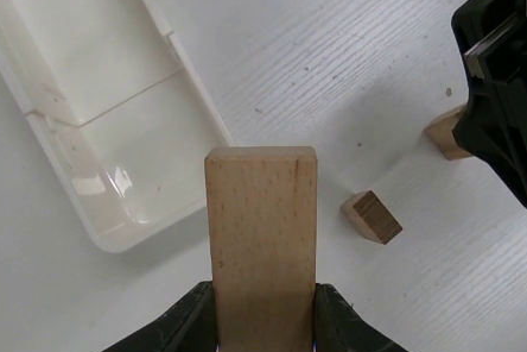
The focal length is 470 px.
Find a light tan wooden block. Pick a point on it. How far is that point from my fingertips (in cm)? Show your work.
Where the fingertips would meet: at (263, 292), depth ~ 14.9 cm
Light tan wooden block: at (261, 188), depth ~ 12.5 cm
Ahead = object depth - fingertip depth = 12.5 - 14.9 = -2.4 cm
Right of the fingertips ~ 0.0 cm
Down from the fingertips ~ -3.1 cm
Distance = sqrt(ahead**2 + right**2 + down**2) = sqrt((-2.4)**2 + 0.0**2 + (-3.1)**2) = 3.9 cm
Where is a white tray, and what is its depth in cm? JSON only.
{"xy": [114, 101], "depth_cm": 31.6}
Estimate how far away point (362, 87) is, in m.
0.318
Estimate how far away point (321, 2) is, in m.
0.314
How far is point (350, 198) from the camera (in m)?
0.317
